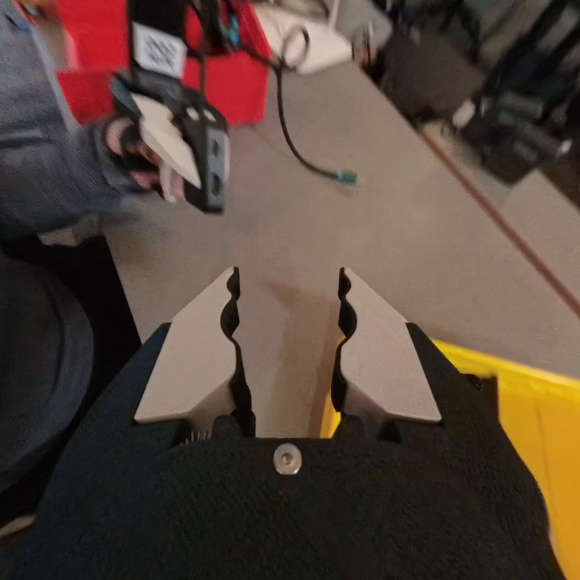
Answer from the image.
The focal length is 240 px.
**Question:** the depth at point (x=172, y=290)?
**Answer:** 0.325 metres

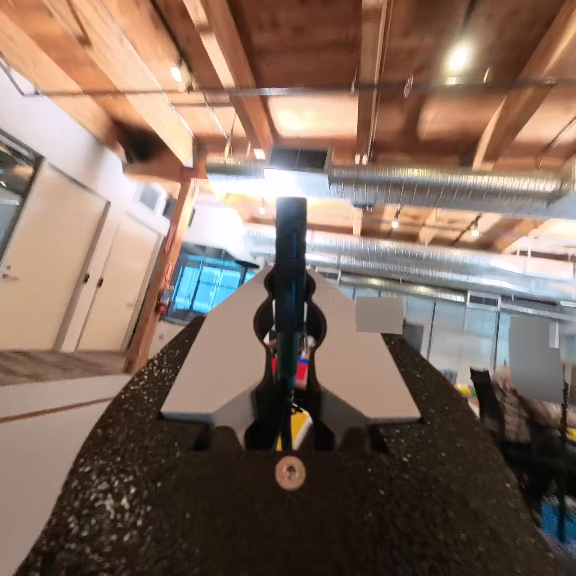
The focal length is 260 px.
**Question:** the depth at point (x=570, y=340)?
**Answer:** 4.931 metres

